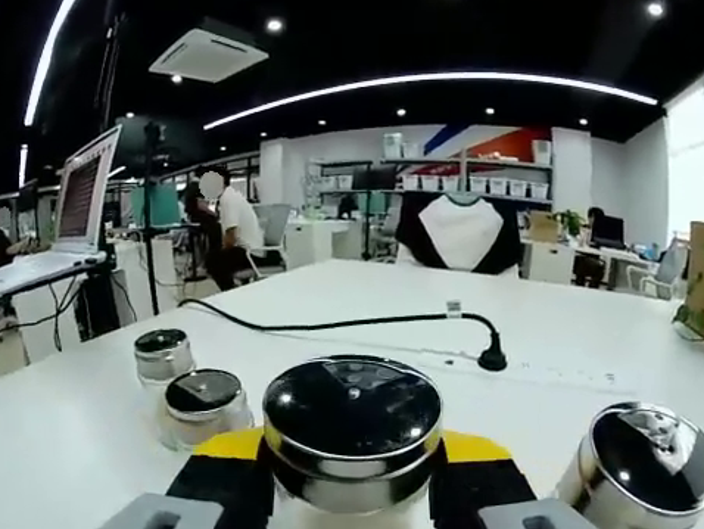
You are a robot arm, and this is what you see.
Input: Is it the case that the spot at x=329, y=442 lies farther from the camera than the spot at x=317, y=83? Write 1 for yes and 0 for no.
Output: 0
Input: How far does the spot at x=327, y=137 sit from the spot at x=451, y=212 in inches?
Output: 203.9 inches.
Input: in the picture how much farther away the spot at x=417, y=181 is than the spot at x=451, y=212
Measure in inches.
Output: 149.4 inches.
